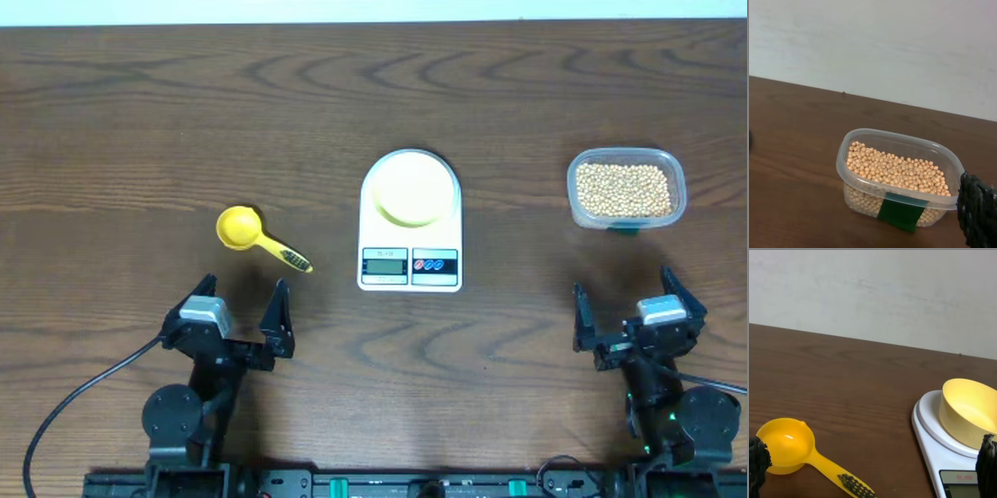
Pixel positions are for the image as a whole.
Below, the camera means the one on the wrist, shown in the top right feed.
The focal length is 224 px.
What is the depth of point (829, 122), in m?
0.481
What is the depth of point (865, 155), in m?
0.308
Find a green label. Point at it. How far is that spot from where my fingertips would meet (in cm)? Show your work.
Where the fingertips would meet: at (840, 205), depth ≈ 9.5 cm
Green label: at (903, 211), depth ≈ 25.9 cm
Forward = object depth - fingertip depth = 25.9 - 9.5 = 16.4 cm
Right of the fingertips ≈ 7.2 cm
Down from the fingertips ≈ 6.9 cm
Total distance = sqrt(forward^2 + right^2 + down^2) = sqrt(16.4^2 + 7.2^2 + 6.9^2) = 19.2 cm
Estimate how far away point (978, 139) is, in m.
0.499
